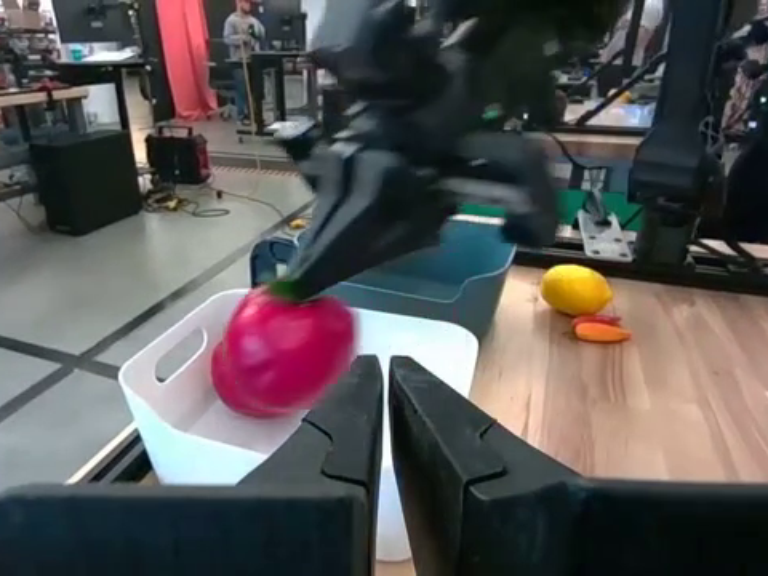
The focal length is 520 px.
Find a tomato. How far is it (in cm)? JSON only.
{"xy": [285, 351], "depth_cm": 23.9}
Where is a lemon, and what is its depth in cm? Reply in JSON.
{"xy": [573, 285], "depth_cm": 50.5}
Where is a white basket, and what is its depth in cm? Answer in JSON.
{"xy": [207, 445], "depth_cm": 28.3}
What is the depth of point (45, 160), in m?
3.250
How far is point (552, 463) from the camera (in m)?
0.064
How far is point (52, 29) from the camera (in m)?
3.751
